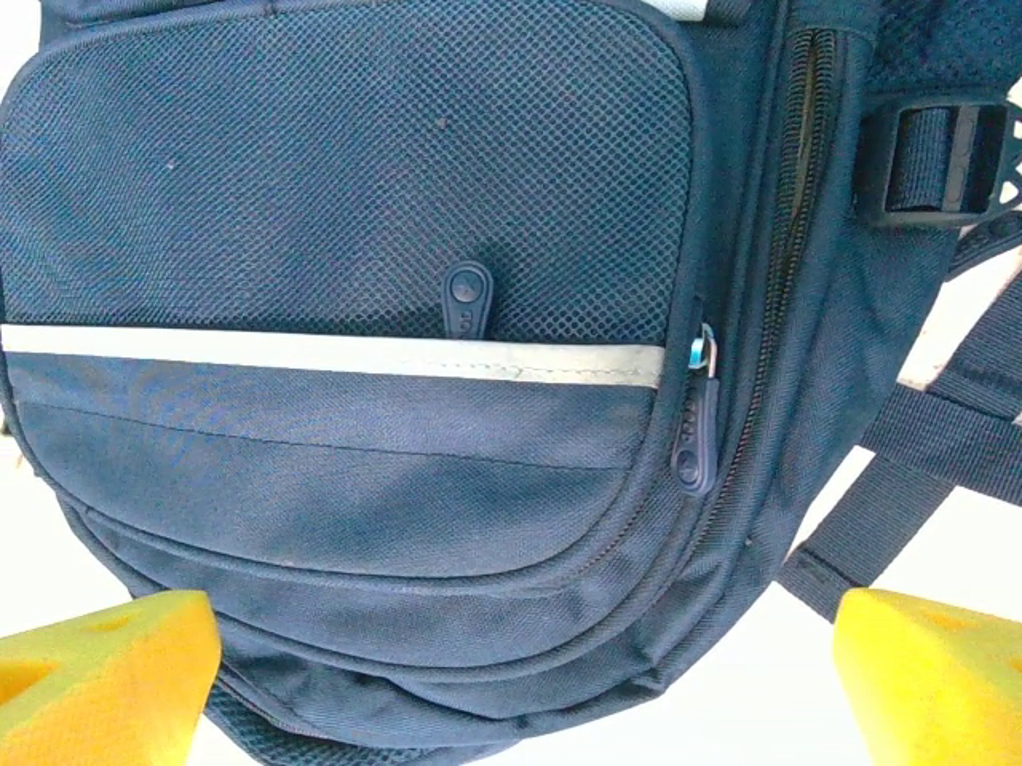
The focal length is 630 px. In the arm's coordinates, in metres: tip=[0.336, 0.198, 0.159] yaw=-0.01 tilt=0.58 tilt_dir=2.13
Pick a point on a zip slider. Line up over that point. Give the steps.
Zip slider: at (693, 455)
Spot straight below the gripper: (604, 538)
Gap right in the picture ≈ 0.020 m
Gap up in the picture ≈ 0.019 m
Picture right, in the arm's axes = (cos(yaw), sin(yaw)) = (cos(-0.01), sin(-0.01)) = (1.000, -0.010)
Picture up, in the arm's axes = (-sin(yaw), cos(yaw)) = (0.010, 1.000)
Move = gap right × picture right + gap up × picture up = 0.020 × (1.000, -0.010) + 0.019 × (0.010, 1.000) = (0.020, 0.019) m
Goal = tip + move = (0.336, 0.198) + (0.020, 0.019) = (0.356, 0.217) m
Length of the move = √(0.020² + 0.019²) = 0.028 m
Lined up before the move (within 0.02 m)? 0.028 ≥ 0.02, so no
